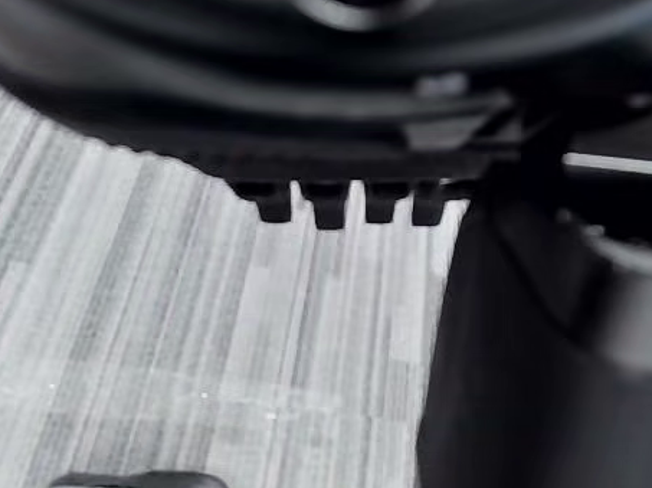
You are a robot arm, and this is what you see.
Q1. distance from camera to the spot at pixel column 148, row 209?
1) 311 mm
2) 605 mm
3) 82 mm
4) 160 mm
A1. 2

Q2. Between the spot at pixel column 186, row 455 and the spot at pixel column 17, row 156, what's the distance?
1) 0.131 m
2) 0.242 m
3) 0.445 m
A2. 3

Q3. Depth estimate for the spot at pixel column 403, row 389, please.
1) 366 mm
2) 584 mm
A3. 2

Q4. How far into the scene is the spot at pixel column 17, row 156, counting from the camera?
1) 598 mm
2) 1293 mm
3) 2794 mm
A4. 1

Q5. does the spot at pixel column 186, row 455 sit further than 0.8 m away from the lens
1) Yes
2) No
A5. 2

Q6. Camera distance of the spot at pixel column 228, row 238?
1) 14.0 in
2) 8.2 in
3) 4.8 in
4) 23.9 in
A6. 4

